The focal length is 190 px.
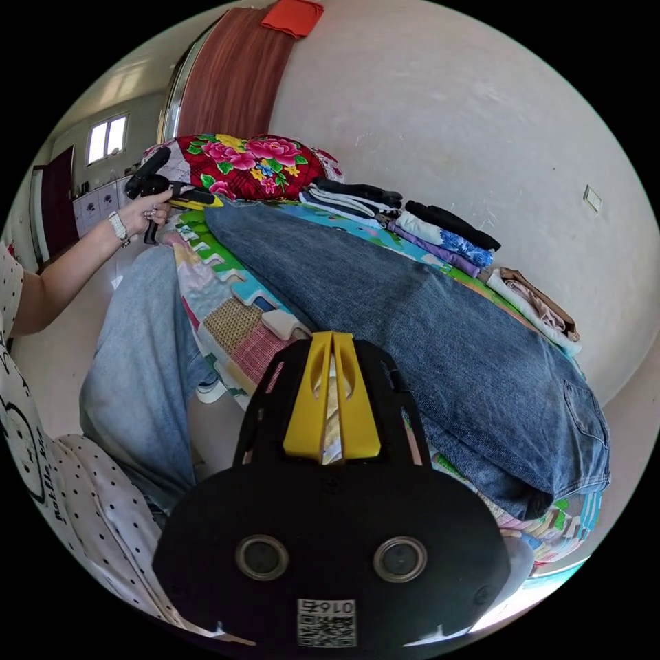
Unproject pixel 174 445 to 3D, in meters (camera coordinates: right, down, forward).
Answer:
(-0.314, 0.226, 0.285)

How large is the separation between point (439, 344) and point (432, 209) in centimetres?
91.3

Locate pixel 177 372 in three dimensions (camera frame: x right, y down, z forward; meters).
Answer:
(-0.309, 0.076, 0.322)

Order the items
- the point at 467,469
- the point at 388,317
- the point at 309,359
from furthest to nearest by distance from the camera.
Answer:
the point at 388,317 → the point at 467,469 → the point at 309,359

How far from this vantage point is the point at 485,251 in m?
0.54

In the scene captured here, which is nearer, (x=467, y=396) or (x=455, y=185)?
(x=467, y=396)

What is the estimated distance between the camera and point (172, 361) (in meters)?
0.31

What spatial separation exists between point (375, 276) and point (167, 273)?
419mm

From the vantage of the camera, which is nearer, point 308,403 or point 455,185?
point 308,403

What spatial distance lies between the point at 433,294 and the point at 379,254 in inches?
6.50

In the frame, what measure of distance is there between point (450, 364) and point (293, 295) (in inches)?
9.06

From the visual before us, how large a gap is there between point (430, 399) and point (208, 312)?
1.078 ft

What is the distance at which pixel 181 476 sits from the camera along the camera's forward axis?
0.27 metres

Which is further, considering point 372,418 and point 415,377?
point 415,377

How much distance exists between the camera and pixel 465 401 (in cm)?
17.4

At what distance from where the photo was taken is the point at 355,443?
6.1 centimetres

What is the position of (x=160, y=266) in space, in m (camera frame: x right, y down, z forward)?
(-0.344, -0.142, 0.294)

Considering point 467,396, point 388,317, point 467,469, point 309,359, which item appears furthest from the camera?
point 388,317

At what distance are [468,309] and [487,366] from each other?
0.494 ft

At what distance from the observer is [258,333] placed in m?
0.25

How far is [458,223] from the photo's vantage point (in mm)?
615

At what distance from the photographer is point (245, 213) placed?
0.50m

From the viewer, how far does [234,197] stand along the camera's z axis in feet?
1.98
